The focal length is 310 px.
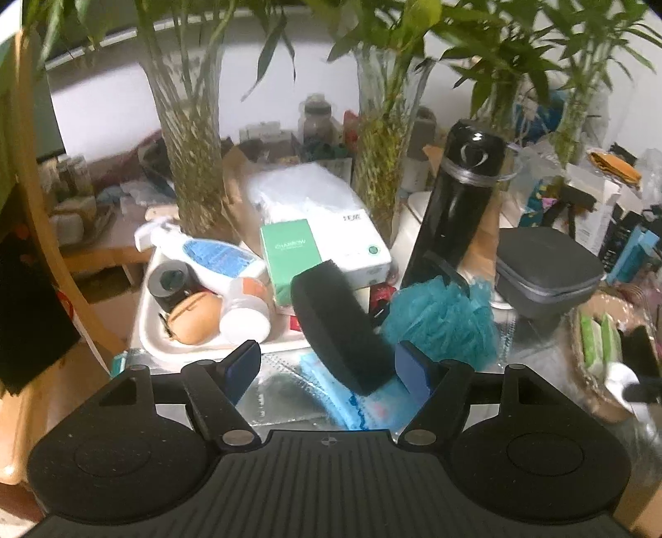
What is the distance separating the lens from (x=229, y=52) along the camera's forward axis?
645 millimetres

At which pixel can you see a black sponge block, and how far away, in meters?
(339, 326), 0.266 meters

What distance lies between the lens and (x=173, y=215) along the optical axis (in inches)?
18.01

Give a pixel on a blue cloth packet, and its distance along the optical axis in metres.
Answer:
(364, 401), 0.283 metres

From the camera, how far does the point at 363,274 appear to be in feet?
1.078

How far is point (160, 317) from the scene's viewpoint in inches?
12.45

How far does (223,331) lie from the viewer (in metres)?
0.297

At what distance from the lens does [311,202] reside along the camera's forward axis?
0.389 metres

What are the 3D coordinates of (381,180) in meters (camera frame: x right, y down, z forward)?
(0.072, -0.130, 0.403)

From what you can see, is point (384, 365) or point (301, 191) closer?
point (384, 365)

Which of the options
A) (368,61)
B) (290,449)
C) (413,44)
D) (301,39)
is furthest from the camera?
(301,39)

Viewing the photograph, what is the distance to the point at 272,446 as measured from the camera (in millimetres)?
55

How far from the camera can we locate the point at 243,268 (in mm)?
355

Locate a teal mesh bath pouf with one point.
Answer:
(447, 323)

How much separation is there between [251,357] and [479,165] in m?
0.250

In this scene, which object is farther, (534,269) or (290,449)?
(534,269)

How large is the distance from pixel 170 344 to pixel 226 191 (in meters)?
0.199

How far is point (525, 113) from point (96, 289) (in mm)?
1379

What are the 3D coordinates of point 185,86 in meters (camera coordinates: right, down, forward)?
(-0.162, -0.214, 0.271)

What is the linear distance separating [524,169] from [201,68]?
1.911 feet
